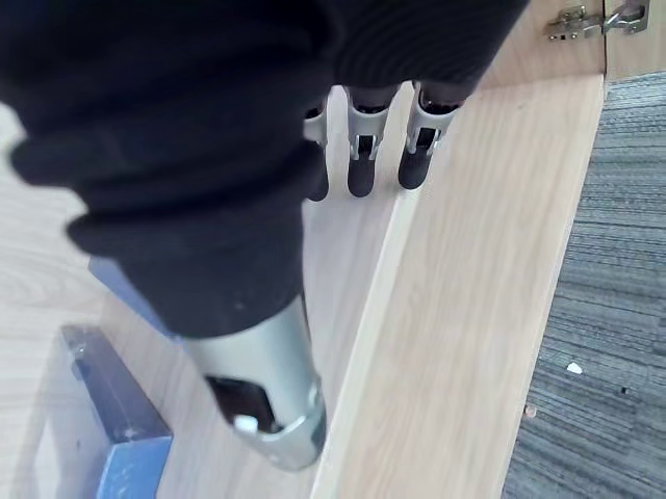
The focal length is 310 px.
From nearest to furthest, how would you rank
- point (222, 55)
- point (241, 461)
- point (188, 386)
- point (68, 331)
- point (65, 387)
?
point (222, 55), point (241, 461), point (188, 386), point (65, 387), point (68, 331)

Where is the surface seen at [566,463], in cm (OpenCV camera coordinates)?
(33.4, 27.6, 42.8)

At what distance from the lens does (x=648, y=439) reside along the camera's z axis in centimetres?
38.0

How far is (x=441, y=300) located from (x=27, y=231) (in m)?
0.545

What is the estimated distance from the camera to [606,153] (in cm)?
47.2

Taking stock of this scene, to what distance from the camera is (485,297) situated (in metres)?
0.480

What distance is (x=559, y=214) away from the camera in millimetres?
445

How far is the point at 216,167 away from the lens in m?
0.053

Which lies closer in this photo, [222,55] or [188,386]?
[222,55]

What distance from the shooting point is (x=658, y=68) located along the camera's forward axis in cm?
40.8

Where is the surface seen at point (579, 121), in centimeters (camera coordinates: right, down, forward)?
(37.3, -20.6, 45.7)

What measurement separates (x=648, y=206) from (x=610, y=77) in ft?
0.624

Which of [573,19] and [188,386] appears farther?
[573,19]

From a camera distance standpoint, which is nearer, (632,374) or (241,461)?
(241,461)

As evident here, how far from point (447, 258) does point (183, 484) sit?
46.6 cm

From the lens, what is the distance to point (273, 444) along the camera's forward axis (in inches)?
2.96

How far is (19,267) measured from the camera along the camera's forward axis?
0.324 m

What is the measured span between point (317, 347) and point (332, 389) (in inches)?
0.84

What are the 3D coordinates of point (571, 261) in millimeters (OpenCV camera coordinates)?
(372, -1, 473)

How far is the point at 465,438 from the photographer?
45.6cm

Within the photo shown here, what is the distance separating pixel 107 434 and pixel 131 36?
24.8cm

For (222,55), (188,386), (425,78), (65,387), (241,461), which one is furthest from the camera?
(65,387)

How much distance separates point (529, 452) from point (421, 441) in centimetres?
15.0
